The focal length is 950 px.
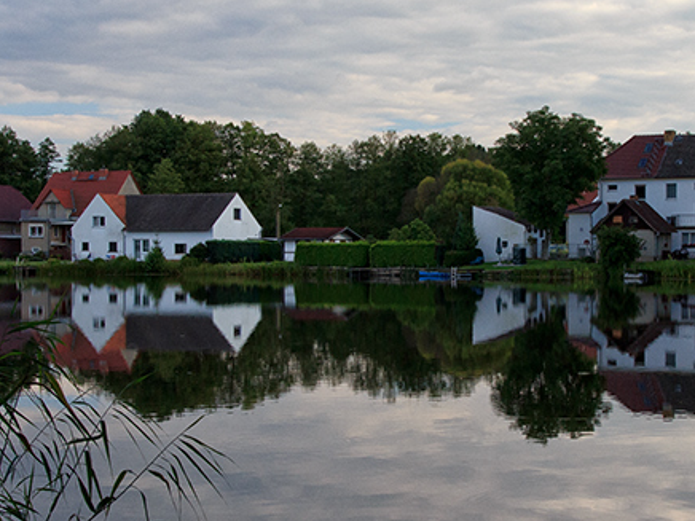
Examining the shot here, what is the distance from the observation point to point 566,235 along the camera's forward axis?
6721 cm

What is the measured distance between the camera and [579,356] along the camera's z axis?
684 inches

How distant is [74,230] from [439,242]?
26.4m

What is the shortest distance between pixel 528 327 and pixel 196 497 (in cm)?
1675

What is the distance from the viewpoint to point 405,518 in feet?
23.6

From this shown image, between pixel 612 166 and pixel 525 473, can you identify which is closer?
pixel 525 473

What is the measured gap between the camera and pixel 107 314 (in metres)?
27.2

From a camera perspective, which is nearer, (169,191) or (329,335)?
(329,335)

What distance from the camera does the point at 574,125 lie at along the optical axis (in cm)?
5625

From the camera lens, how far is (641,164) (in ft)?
205

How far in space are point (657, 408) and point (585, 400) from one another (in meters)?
1.00

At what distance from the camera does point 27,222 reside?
73290 millimetres

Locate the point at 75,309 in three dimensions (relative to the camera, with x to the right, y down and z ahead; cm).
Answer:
(-811, 149, 2918)

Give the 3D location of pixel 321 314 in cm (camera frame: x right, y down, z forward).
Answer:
(-75, 159, 2797)

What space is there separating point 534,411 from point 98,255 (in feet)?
201

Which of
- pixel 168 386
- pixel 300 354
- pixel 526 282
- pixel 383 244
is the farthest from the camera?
pixel 383 244

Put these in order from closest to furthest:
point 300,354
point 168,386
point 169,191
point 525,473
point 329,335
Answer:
point 525,473
point 168,386
point 300,354
point 329,335
point 169,191

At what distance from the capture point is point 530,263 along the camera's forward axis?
57.4 m

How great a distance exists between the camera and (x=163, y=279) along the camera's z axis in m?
56.1

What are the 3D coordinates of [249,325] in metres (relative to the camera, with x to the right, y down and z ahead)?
(-2.41, 1.63, 23.82)

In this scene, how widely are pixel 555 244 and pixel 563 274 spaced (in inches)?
652

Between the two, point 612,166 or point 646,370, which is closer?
point 646,370

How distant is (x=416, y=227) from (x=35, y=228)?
29.6 meters
